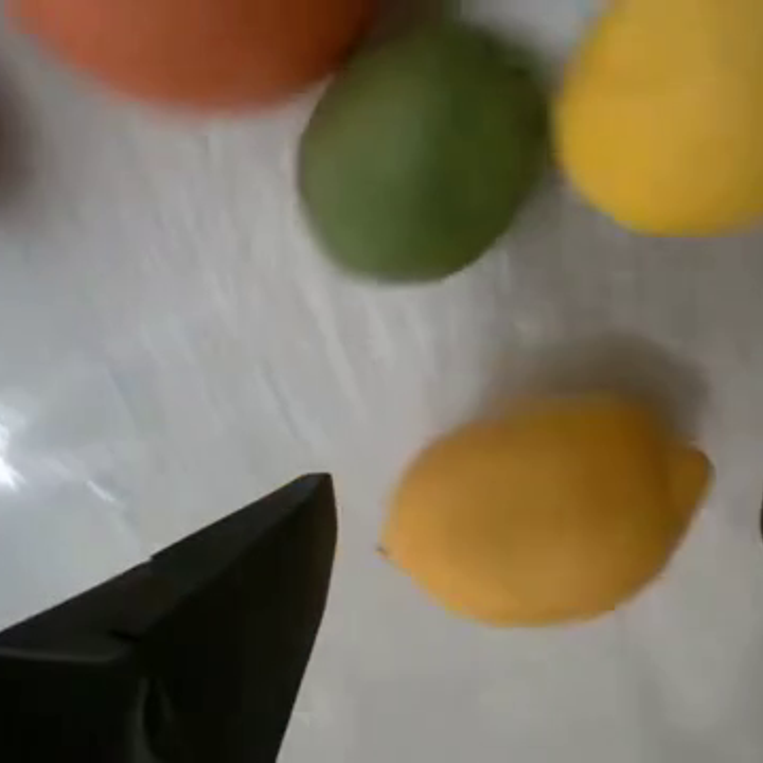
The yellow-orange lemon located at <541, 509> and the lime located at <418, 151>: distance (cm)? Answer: ~6.9 cm
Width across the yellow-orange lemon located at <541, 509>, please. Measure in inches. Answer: ~2.3 in
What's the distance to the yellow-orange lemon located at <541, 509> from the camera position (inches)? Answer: ~5.2 in
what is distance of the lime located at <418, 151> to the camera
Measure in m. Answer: ~0.117 m
